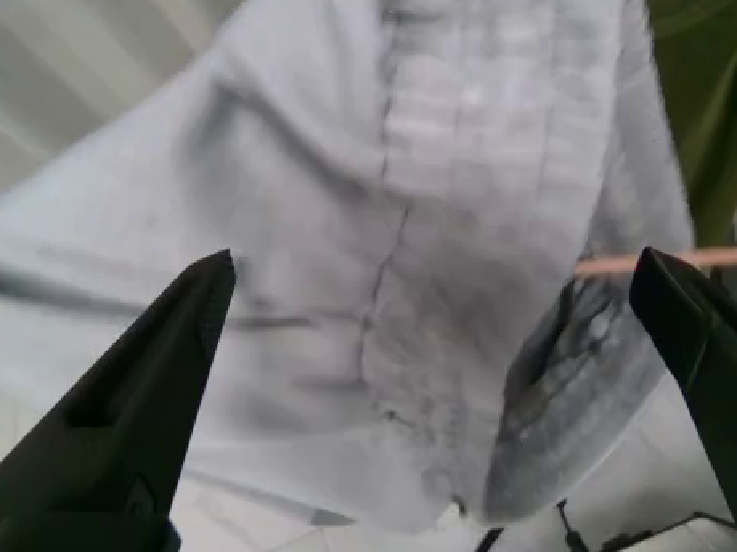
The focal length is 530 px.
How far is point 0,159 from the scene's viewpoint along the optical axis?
1025 mm

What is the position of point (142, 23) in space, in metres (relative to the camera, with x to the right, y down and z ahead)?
(-0.391, -0.439, 0.917)

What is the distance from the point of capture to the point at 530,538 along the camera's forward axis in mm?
1031

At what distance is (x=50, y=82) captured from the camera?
0.951 metres

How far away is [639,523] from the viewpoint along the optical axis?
990 mm

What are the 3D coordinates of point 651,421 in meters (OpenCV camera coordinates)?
(0.598, 0.308, 1.065)

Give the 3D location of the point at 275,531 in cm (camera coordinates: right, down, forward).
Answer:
(-20.7, 57.5, 116.7)

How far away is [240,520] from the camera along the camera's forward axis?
120.4cm

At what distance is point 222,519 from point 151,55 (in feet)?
3.304

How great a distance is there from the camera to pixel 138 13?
902 millimetres

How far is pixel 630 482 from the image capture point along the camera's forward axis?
1.034 meters

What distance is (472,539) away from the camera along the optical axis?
3.400ft

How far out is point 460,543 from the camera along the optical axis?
1.051m
